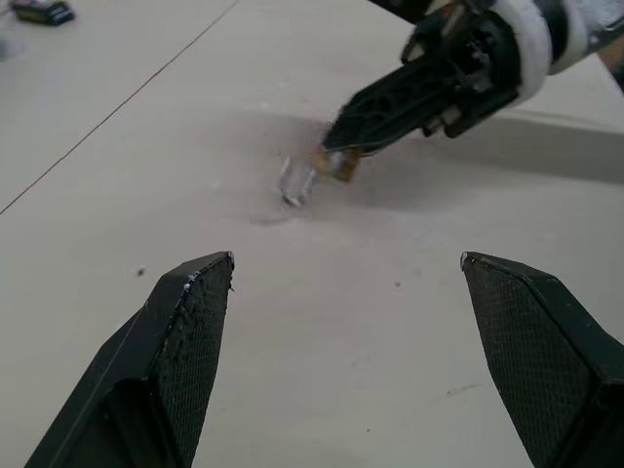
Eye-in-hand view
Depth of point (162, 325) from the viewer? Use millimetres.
roughly 65 millimetres
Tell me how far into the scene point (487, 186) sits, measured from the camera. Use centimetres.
roughly 22.1 centimetres
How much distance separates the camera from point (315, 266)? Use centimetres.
roughly 18.4 centimetres
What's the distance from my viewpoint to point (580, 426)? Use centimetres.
roughly 6.0 centimetres
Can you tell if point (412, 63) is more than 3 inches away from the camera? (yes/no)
yes
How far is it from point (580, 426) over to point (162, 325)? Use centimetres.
roughly 7.0 centimetres
